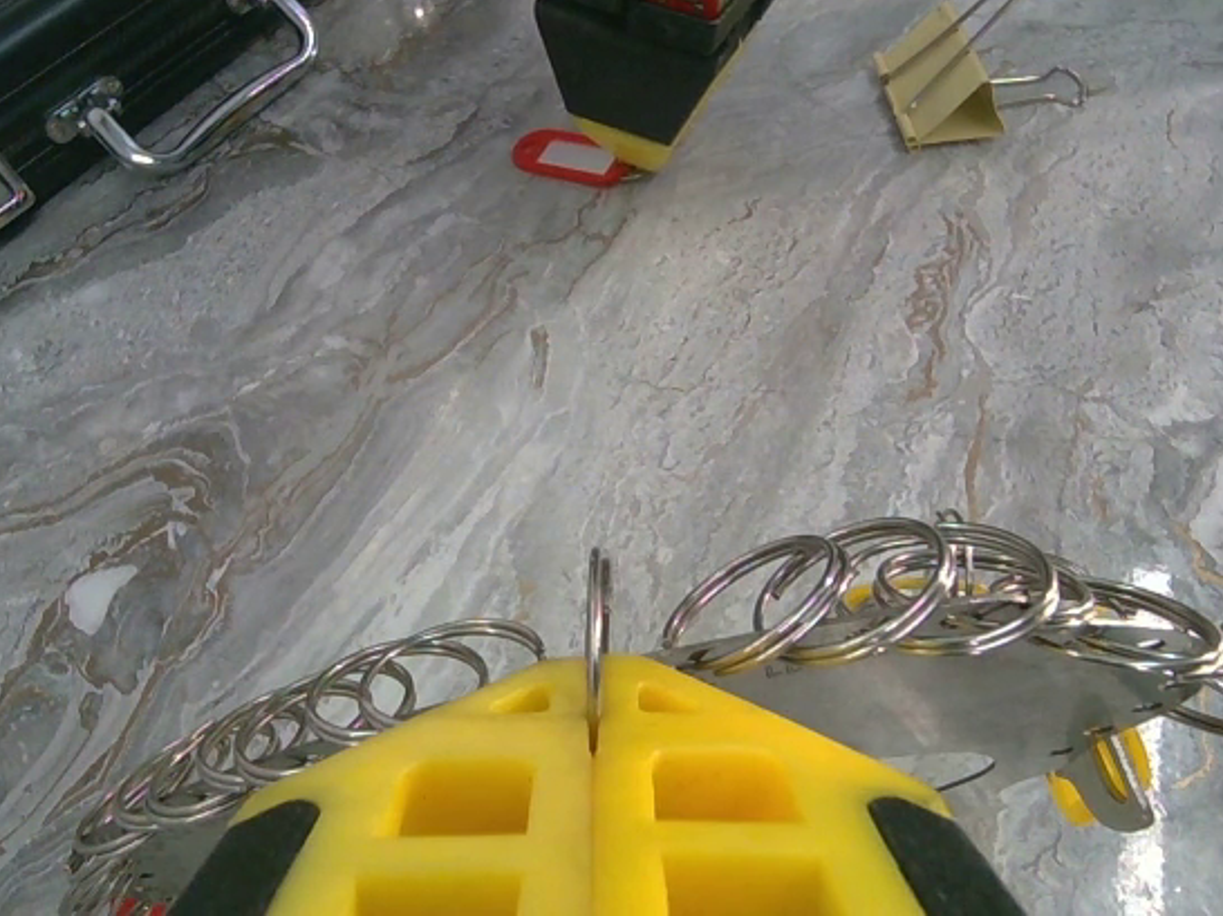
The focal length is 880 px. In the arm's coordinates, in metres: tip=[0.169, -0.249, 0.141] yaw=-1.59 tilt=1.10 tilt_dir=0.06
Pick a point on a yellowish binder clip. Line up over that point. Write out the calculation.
Yellowish binder clip: pixel (939, 88)
Spot straight below the gripper: (678, 880)
Offset right in the picture ≈ 0.107 m
Offset up in the picture ≈ 0.235 m
Picture right, in the arm's axes = (cos(yaw), sin(yaw)) = (cos(-1.59), sin(-1.59)) = (-0.019, -1.000)
Picture up, in the arm's axes = (-sin(yaw), cos(yaw)) = (1.000, -0.019)
Move = offset right * picture right + offset up * picture up = 0.107 * (-0.019, -1.000) + 0.235 * (1.000, -0.019) = (0.233, -0.111) m
Target = tip + move = (0.169, -0.249) + (0.233, -0.111) = (0.402, -0.360) m
Length of the move = sqrt(0.233^2 + (-0.111)^2) = 0.258 m
Already lined up (within 0.02 m)? 0.258 >= 0.02, so no
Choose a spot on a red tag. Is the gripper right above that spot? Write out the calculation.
Red tag: pixel (552, 153)
Spot straight below the gripper: (678, 880)
Offset right in the picture ≈ -0.032 m
Offset up in the picture ≈ 0.240 m
Picture right, in the arm's axes = (cos(yaw), sin(yaw)) = (cos(-1.59), sin(-1.59)) = (-0.019, -1.000)
Picture up, in the arm's axes = (-sin(yaw), cos(yaw)) = (1.000, -0.019)
Move = offset right * picture right + offset up * picture up = -0.032 * (-0.019, -1.000) + 0.240 * (1.000, -0.019) = (0.241, 0.027) m
Target = tip + move = (0.169, -0.249) + (0.241, 0.027) = (0.410, -0.222) m
Length of the move = sqrt(0.241^2 + 0.027^2) = 0.243 m
Lined up (within 0.02 m)? 0.243 >= 0.02, so no
